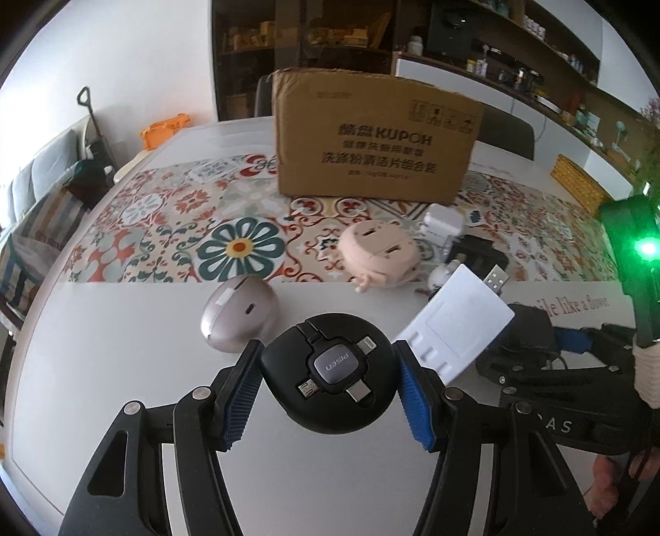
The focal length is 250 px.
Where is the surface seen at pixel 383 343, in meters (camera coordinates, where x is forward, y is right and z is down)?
(0.102, 0.023, 0.026)

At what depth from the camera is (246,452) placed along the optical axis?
12.5cm

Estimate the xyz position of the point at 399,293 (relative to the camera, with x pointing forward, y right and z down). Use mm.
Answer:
(211, 62, 11)

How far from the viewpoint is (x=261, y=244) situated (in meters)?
0.24

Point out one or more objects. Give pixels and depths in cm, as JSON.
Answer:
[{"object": "table", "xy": [124, 371], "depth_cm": 14.5}]

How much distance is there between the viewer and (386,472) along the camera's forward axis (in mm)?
120

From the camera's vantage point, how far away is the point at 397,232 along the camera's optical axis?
21.3 cm

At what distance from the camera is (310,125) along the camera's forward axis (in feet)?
0.73

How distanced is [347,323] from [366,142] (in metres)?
0.22

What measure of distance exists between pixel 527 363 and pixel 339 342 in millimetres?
105

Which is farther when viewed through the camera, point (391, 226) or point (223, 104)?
point (223, 104)

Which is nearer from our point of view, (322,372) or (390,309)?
(322,372)

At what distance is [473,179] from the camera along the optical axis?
0.39 m

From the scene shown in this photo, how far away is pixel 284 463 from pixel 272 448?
0.01 metres

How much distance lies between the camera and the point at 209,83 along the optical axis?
1.06m

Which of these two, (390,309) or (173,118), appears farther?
(173,118)

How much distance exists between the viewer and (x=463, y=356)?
0.12 m

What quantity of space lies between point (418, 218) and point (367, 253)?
0.451ft
